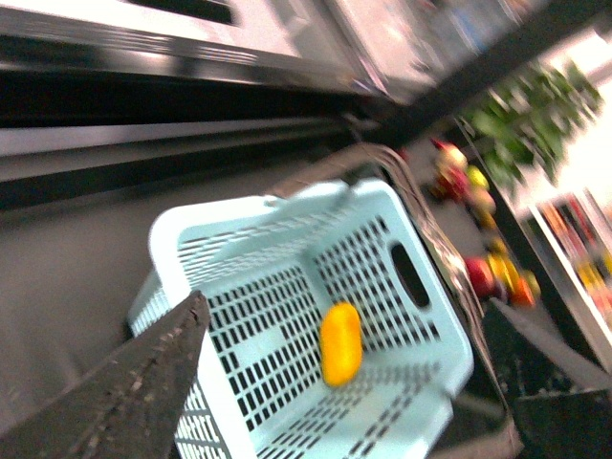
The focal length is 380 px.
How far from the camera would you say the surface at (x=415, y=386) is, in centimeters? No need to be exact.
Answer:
It's roughly 47 cm from the lens.
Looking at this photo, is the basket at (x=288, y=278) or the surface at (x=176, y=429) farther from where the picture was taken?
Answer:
I think the basket at (x=288, y=278).
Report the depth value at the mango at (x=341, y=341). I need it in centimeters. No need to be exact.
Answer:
The mango at (x=341, y=341) sits about 56 cm away.
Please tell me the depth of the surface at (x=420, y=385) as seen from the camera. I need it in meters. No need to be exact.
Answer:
The depth is 0.47 m.
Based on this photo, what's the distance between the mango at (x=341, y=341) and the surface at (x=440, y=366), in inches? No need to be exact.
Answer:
The distance is about 6 in.
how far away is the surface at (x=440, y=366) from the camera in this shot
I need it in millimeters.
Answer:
488 mm from the camera.
